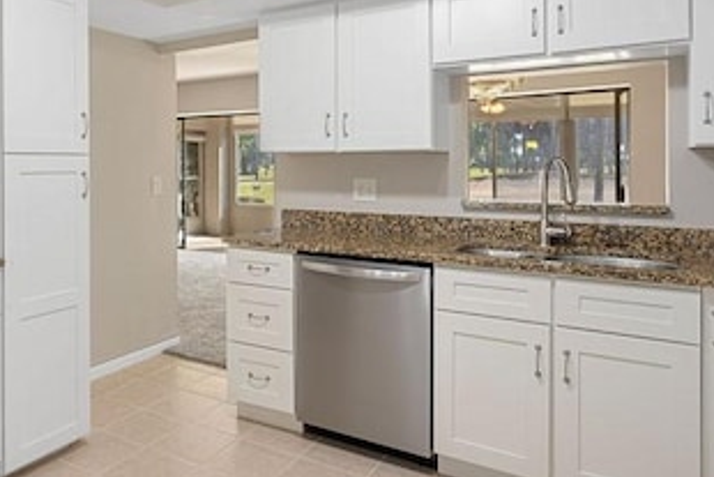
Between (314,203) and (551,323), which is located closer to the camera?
(551,323)

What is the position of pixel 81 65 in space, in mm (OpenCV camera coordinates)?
(-1292, -809, 2643)

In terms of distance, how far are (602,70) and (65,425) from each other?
2891 mm

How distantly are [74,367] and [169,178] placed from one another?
1.72 metres

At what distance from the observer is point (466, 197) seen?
329 cm

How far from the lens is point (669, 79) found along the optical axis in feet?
9.51

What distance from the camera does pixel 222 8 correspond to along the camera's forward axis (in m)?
3.18

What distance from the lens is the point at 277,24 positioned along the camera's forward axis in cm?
324

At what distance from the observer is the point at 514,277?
266cm

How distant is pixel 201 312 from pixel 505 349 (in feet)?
10.7

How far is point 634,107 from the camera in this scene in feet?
9.78

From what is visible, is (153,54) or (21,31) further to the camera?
(153,54)

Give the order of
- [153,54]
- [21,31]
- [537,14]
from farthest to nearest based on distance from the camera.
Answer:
1. [153,54]
2. [537,14]
3. [21,31]

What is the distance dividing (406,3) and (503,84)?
2.05 feet

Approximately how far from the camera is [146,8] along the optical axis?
10.0 ft

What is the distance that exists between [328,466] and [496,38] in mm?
2022

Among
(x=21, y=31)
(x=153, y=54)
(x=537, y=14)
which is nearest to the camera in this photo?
(x=21, y=31)

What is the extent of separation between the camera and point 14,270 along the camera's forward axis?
239 centimetres

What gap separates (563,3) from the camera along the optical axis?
107 inches

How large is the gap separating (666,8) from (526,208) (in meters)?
1.01

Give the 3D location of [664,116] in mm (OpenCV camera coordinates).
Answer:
(1244, -540, 2929)

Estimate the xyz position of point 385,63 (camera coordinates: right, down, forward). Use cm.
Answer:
(12, -86, 305)

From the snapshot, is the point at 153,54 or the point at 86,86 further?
the point at 153,54
